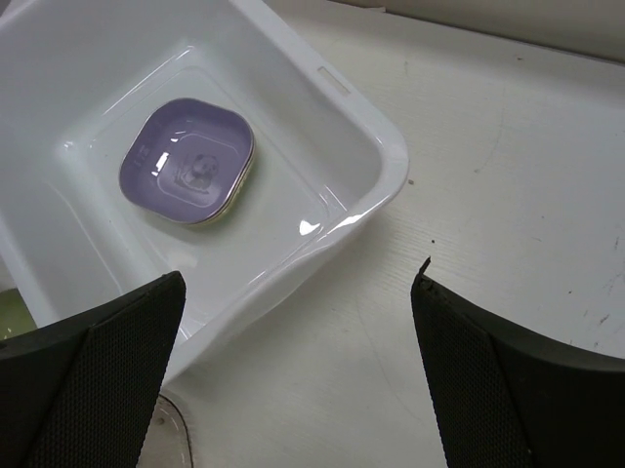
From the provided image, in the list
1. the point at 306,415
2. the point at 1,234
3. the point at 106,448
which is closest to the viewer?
the point at 106,448

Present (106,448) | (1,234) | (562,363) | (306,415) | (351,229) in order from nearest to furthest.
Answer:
(562,363)
(106,448)
(351,229)
(1,234)
(306,415)

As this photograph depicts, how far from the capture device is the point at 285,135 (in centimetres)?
46.4

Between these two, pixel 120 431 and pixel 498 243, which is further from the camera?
pixel 498 243

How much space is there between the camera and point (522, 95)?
1.450 feet

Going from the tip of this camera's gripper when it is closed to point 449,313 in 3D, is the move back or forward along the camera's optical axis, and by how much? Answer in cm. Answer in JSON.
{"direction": "back", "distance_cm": 4.2}

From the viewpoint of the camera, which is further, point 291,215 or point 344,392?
point 291,215

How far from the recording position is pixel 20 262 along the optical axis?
319mm

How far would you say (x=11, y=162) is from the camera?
41.8 cm

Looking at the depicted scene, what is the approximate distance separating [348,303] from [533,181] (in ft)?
0.796

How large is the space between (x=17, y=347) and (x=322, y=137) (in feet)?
1.117

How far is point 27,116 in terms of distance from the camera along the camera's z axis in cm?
47.0

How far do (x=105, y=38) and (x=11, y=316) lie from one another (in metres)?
0.353

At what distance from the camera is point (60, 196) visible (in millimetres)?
460

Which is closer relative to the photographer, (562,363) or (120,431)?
(562,363)

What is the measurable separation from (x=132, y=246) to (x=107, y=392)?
409mm

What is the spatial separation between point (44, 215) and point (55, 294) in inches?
4.87

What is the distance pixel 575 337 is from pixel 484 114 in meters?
0.259

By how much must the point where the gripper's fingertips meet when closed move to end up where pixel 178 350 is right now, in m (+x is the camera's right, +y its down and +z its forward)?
(-0.092, 0.065, 0.129)

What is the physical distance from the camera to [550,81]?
1.449 feet

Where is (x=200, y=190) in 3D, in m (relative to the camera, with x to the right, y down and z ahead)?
(-0.133, -0.058, 0.452)

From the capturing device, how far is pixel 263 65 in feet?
1.287

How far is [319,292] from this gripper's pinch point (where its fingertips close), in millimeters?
272

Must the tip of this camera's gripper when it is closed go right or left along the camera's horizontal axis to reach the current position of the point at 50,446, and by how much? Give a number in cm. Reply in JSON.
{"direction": "left", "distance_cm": 4.6}

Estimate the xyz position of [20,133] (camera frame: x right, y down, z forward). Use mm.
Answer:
(-361, -132, 468)

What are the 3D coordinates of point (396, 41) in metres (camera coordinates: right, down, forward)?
(0.108, -0.255, 0.486)

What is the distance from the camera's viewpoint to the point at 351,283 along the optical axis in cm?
41.6
